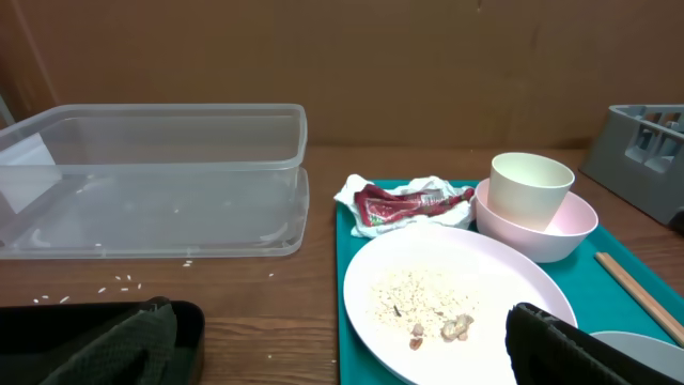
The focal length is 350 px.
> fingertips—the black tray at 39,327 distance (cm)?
Approx. 28.2 centimetres
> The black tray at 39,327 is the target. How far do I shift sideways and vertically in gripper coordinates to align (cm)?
Left by 22.4 centimetres, down by 12.8 centimetres
